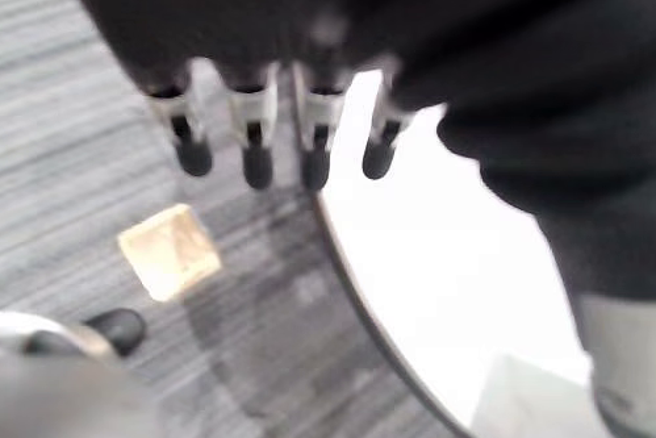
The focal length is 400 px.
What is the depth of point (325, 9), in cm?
6.3
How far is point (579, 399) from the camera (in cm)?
23.4
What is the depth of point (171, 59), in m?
0.084
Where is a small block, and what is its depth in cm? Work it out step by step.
Pixel: (171, 251)
Endpoints: (135, 274), (206, 228)
Size in pixels = √((206 − 135)² + (274 − 228)²) = 85 px
Real size ≈ 11.9 cm
Depth = focal length × real size ÷ size in pixels = 400 × 11.9 ÷ 85 = 56.0 cm
